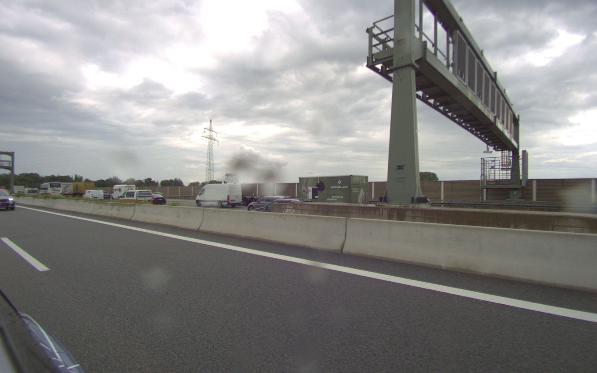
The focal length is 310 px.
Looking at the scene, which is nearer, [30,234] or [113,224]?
[30,234]

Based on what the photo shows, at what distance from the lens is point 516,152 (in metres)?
27.3

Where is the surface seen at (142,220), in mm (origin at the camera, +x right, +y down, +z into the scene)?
(-6907, 1552, 14164)

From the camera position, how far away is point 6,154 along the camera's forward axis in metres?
54.6

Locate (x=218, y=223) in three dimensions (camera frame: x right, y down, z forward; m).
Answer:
(-2.57, 1.27, 10.52)

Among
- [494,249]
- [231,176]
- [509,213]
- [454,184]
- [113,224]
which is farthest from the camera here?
[231,176]

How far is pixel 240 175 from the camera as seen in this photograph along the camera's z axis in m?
41.0

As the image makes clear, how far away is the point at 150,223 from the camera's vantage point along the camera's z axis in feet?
44.4

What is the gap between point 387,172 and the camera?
8.82 metres

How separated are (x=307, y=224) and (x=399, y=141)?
341 centimetres

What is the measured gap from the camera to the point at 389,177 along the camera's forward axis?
8.75 m

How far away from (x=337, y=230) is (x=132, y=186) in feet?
206

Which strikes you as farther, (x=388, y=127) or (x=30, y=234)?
(x=30, y=234)

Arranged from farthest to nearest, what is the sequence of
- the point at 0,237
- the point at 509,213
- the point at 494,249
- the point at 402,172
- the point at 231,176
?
the point at 231,176, the point at 0,237, the point at 402,172, the point at 509,213, the point at 494,249

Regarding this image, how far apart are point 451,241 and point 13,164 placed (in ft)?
239

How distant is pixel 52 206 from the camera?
2567 centimetres

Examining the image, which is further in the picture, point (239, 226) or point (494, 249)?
point (239, 226)

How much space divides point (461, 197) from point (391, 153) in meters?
28.1

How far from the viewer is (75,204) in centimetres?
2163

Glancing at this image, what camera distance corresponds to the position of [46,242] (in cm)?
905

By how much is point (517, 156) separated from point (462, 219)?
26.2m

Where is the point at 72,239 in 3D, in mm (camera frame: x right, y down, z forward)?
(-6862, 1615, 9602)

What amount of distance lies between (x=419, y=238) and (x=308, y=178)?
50.0 ft
